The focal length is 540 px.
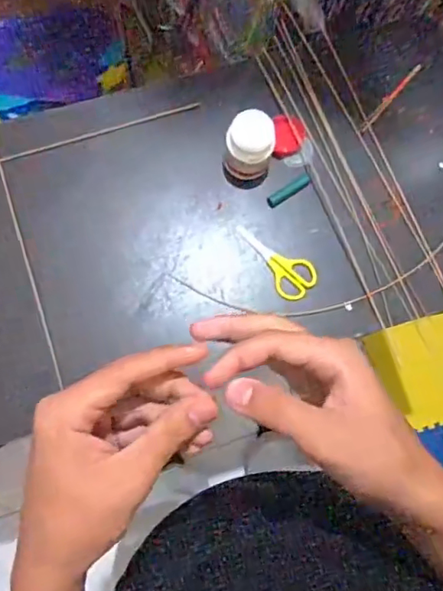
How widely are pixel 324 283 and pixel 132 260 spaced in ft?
0.808

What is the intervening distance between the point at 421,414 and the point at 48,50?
4.436ft

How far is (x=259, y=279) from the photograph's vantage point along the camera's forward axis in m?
0.693

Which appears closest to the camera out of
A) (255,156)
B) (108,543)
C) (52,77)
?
(108,543)

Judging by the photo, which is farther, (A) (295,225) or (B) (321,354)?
(A) (295,225)

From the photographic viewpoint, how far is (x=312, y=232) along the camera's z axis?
0.705 meters

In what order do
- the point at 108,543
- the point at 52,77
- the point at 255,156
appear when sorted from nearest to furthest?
1. the point at 108,543
2. the point at 255,156
3. the point at 52,77

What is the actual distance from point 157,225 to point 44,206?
146 mm

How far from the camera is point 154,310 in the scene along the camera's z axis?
2.248 feet

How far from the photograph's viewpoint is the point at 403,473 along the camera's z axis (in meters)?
0.298

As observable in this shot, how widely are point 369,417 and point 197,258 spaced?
1.392 ft

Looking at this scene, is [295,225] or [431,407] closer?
[295,225]

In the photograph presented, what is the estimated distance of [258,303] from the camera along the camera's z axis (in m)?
0.687

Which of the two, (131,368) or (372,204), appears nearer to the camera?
(131,368)

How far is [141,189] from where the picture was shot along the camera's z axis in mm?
716

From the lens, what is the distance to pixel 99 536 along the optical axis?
291 millimetres

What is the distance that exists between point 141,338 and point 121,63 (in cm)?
95.4

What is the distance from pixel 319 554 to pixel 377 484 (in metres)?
0.136

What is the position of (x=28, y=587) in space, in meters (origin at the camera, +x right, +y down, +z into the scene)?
(-0.103, 0.156, 0.284)

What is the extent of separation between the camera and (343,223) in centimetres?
70.6

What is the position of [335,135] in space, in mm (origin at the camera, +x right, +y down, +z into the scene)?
(150, -211, 729)

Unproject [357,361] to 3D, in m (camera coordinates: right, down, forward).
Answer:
(0.079, 0.039, 0.320)

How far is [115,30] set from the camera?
1376 mm
